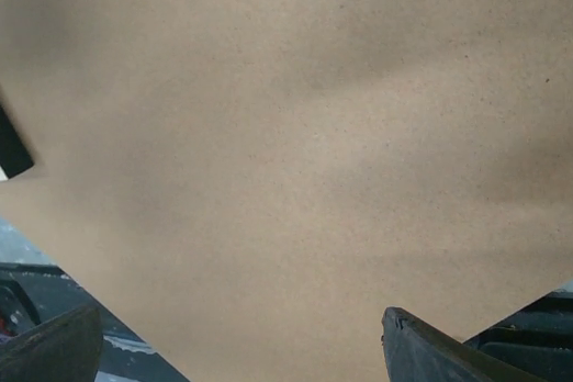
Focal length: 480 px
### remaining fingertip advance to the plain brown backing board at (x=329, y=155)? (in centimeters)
The remaining forward travel before the fingers are even with the plain brown backing board at (x=329, y=155) is 7.3 cm.

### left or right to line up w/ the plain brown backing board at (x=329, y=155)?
In this image, the plain brown backing board at (x=329, y=155) sits on the gripper's right.

